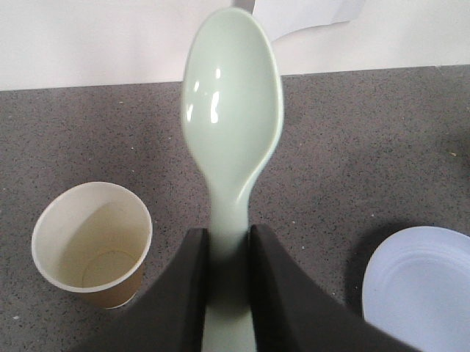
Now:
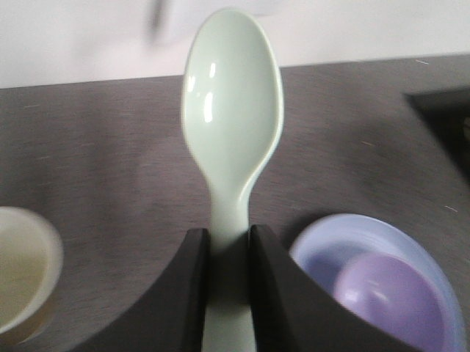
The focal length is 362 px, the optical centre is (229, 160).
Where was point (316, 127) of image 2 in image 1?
[394, 133]
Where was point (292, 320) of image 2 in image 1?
on the gripper
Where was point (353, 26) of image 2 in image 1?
[438, 29]
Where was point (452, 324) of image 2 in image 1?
out of view
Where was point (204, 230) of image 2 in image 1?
on the gripper
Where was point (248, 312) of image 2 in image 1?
moved
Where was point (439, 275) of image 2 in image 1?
out of view
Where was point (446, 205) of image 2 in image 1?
out of view
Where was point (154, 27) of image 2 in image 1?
hidden
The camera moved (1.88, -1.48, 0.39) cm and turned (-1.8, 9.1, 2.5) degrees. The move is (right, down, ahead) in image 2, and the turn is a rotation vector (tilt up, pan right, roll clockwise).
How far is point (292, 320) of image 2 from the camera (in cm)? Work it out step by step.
In image 1: it moves with the camera, so can't triangulate
Estimated depth: about 6.8 cm
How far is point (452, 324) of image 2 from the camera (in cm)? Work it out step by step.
In image 1: out of view, so can't triangulate
Estimated depth: about 43.3 cm
